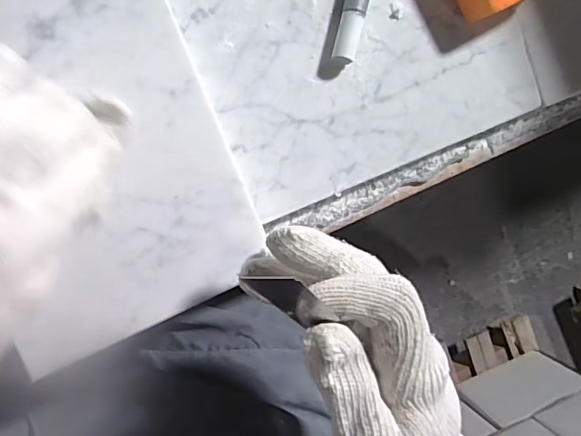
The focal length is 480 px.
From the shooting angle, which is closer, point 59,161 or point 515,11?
point 59,161

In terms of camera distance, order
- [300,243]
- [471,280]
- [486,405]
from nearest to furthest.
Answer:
[300,243], [486,405], [471,280]

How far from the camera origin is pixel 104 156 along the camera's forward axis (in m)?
0.23

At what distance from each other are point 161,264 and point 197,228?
29 mm

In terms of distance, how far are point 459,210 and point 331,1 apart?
106.7cm

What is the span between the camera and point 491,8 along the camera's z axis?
11.83 inches

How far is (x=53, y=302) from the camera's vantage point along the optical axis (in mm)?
258

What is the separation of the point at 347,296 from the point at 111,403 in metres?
0.23

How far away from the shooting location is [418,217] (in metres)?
1.27

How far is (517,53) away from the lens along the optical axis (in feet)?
1.12

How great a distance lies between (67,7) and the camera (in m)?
0.24

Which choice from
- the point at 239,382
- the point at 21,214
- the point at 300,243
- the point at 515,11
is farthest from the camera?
the point at 239,382

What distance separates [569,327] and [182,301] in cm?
138.0

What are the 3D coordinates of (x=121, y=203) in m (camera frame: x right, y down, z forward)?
(-0.096, -0.008, 0.263)

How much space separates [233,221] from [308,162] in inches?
2.61

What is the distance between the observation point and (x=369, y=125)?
1.044 feet

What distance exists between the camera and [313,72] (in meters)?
0.30

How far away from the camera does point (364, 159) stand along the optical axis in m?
0.32

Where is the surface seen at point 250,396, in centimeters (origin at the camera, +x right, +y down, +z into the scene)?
(-3.1, 12.9, 36.8)

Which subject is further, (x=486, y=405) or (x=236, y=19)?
(x=486, y=405)

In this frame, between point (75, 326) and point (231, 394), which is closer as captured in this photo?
point (75, 326)

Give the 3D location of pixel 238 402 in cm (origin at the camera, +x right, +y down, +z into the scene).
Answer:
(-4.0, 13.2, 36.4)

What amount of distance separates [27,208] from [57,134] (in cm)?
3.9
